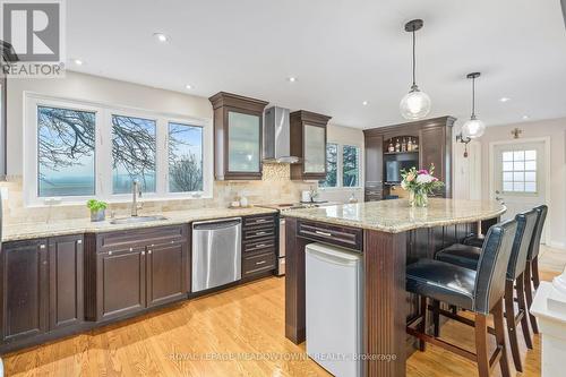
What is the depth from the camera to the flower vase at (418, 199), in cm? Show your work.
Opposite edges: (408, 199), (428, 199)
Actual size across the view ~ 19.2 cm
Size in the image = 428 - 408 = 20 px
Focal length ~ 280 px
Distance from the camera = focal length * actual size / size in the image = 280 * 19.2 / 20 = 268.8 cm
